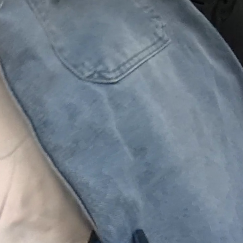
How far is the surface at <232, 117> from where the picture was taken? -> Depth: 29.0 cm.
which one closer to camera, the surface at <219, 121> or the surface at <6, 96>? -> Going with the surface at <6, 96>.
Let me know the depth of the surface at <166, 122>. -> 22.5 cm.
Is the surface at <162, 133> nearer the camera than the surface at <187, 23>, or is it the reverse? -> The surface at <162, 133> is closer.
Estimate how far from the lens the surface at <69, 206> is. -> About 16.5 cm.
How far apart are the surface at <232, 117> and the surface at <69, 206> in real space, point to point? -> It's about 22.5 cm.
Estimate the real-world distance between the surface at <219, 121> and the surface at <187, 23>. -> Estimated: 12.8 cm.
